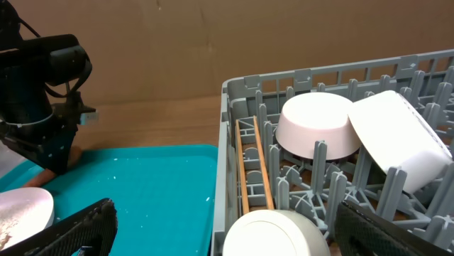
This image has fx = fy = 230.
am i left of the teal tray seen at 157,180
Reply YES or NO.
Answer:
NO
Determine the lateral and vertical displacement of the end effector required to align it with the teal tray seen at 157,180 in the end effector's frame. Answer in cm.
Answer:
11.0 cm left, 16.0 cm down
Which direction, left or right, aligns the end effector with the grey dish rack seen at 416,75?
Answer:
right
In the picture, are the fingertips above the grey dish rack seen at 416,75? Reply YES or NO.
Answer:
NO
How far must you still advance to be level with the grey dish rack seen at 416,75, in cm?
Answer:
31.5 cm
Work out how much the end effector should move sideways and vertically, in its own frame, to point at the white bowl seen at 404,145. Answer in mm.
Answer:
168 mm right, 33 mm down
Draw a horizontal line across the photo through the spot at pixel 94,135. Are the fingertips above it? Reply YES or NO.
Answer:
NO
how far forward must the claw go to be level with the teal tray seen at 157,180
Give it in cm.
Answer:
22.7 cm
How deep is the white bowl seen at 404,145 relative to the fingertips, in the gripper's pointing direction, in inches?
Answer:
4.6 in
